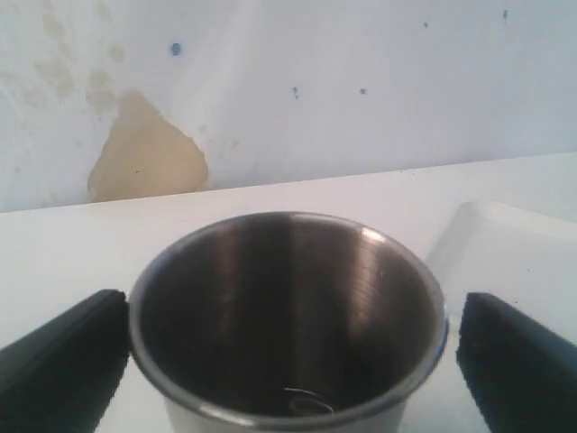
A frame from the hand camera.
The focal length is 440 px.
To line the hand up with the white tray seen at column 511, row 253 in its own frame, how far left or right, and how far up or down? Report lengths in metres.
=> 0.188 m right / 0.106 m down.
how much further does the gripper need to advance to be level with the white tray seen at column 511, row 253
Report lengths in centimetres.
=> 23.8 cm.
